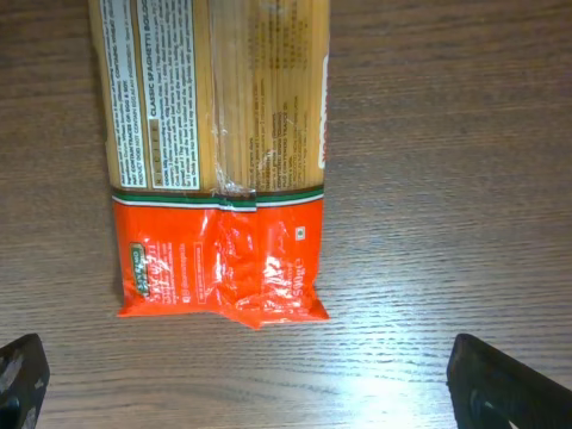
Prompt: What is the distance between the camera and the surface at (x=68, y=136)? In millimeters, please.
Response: About 162 mm.

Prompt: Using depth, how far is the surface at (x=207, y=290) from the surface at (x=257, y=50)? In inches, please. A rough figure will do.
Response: About 4 in apart.

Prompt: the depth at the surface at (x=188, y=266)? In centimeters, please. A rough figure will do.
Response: It's about 16 cm away.

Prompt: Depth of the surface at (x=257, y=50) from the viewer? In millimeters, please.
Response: Maybe 132 mm.

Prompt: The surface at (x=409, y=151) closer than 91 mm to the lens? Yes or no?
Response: no

